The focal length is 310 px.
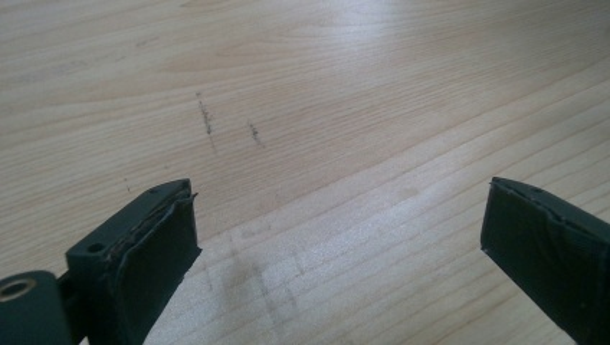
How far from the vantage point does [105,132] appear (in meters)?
0.158

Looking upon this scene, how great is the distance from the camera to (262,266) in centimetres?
12.6

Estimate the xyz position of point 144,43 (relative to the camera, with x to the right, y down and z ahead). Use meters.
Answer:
(-0.098, -0.078, 0.189)

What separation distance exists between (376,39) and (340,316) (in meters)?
0.157

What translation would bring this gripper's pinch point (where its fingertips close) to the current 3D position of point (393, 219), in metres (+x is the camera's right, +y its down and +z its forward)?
(0.028, 0.013, 0.022)

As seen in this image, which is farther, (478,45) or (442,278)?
(478,45)

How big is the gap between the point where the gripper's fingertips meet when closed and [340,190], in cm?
2.9

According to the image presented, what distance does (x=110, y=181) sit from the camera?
0.474 feet

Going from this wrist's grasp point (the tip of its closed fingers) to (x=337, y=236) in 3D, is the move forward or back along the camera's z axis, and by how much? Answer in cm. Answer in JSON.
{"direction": "forward", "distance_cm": 1.8}

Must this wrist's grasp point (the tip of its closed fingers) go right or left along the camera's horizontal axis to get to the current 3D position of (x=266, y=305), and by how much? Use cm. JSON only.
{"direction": "left", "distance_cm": 2.4}

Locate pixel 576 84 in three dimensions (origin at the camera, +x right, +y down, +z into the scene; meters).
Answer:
(0.150, -0.049, 0.172)

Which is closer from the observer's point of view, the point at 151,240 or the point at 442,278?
the point at 151,240

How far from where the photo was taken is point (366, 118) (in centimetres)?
16.1

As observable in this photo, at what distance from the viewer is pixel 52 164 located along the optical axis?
0.149m

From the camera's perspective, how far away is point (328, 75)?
17.5 centimetres

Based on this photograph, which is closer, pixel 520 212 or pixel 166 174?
pixel 520 212

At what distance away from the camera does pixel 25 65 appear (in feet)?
0.593

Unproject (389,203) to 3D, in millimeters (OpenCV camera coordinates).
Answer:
(37, 14, 139)

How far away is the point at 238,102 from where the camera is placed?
6.54 inches

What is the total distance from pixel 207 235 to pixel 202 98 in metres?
0.077

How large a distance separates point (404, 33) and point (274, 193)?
131 mm

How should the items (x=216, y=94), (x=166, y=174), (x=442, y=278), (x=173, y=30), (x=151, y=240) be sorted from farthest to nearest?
(x=173, y=30) → (x=216, y=94) → (x=166, y=174) → (x=442, y=278) → (x=151, y=240)

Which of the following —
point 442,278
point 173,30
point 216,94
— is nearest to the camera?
point 442,278

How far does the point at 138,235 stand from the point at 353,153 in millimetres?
106

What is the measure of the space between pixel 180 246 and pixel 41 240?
0.318 ft

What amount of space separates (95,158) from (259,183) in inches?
3.22

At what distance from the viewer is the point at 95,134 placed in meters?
0.157
